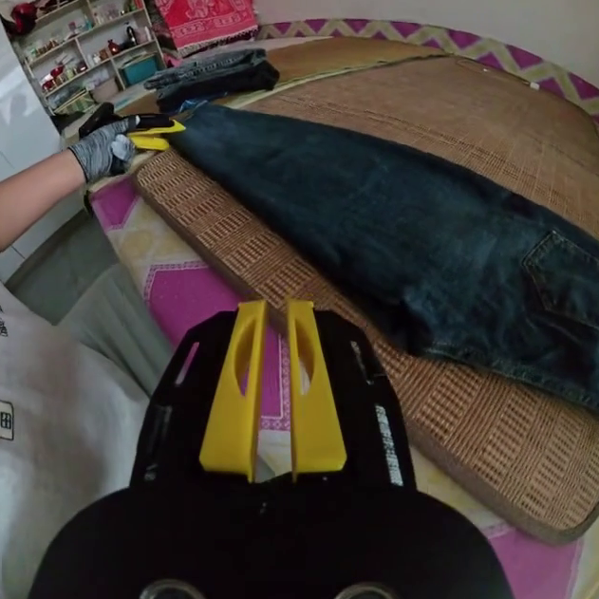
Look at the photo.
Q: Estimate the distance between the camera and pixel (x=464, y=323). Round it. Tell me briefly.
A: 25 cm.
Q: Tell me the distance from the viewpoint to pixel (x=260, y=116). Round it. Tell me briefly.
A: Pixel (x=260, y=116) sits about 63 cm away.
Q: quick check: pixel (x=319, y=168) or pixel (x=292, y=285) closer to cam? Tell me briefly.
A: That's pixel (x=292, y=285).
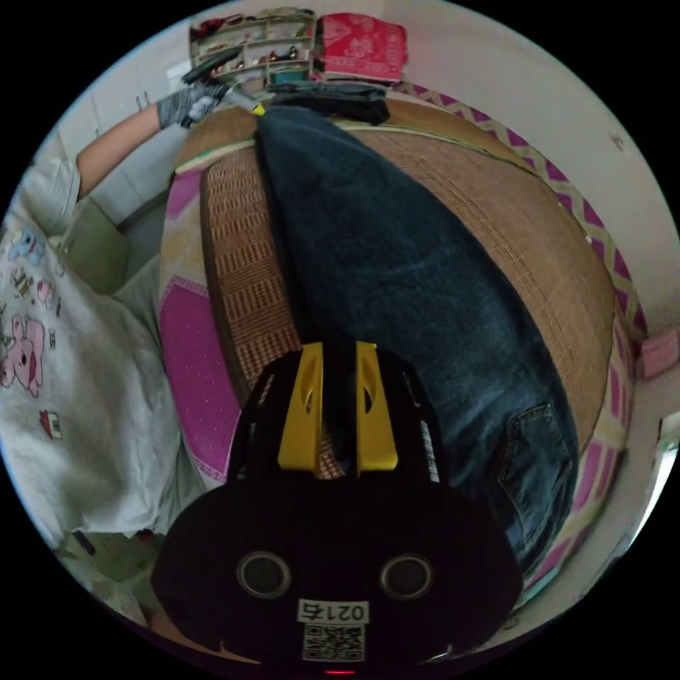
Q: Estimate the distance between the camera and pixel (x=442, y=314). Round it. Tell me briefly.
A: 24 cm.
Q: Tell me the distance from the viewpoint to pixel (x=435, y=241). Round it. Tell me briefly.
A: Pixel (x=435, y=241) sits about 28 cm away.
Q: quick check: pixel (x=229, y=435) or pixel (x=222, y=314) closer to cam? Tell me briefly.
A: That's pixel (x=229, y=435).
